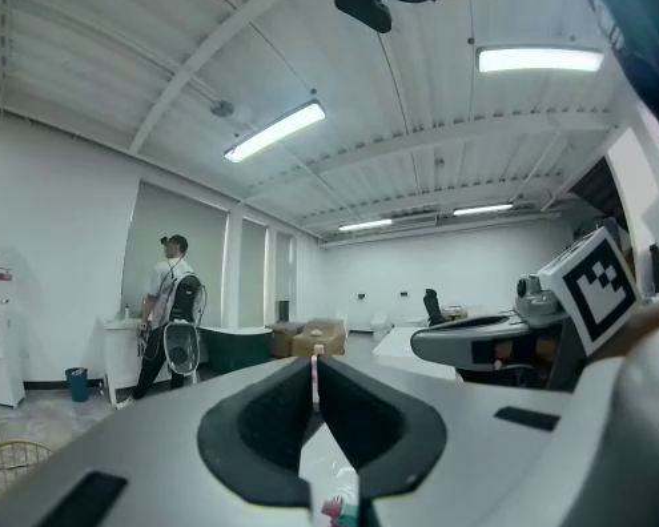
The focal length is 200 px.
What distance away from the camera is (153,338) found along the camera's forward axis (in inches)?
49.93

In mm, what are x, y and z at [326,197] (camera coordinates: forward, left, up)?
(3518, 36, 1199)

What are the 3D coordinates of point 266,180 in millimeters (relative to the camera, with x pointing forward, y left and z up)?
(2858, 961, 1303)

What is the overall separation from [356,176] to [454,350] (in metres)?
3.059

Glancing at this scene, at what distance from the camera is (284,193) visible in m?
3.283

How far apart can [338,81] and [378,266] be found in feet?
12.535

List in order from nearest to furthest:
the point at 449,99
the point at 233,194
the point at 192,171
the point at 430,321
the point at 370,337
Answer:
1. the point at 449,99
2. the point at 192,171
3. the point at 233,194
4. the point at 430,321
5. the point at 370,337

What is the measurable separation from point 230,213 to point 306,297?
2.550 metres

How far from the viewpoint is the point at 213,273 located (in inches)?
109.01

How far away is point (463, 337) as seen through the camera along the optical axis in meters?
0.146

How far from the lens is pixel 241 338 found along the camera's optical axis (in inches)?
91.93

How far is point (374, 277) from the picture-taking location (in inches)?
182.88

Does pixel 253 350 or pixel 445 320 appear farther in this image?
pixel 445 320

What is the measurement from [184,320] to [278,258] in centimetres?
280.0

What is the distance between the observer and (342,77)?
4.211 feet

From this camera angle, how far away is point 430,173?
9.097 ft

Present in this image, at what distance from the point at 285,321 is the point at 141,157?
3.934m

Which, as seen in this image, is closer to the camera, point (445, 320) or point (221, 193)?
point (221, 193)

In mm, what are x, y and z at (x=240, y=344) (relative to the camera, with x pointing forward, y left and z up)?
(2313, 1115, -1046)

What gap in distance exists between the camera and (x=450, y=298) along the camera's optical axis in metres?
4.035

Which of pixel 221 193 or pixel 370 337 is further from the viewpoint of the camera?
pixel 370 337

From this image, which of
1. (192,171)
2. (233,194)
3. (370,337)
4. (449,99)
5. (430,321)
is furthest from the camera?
(370,337)

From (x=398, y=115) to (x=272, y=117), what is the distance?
1286 mm
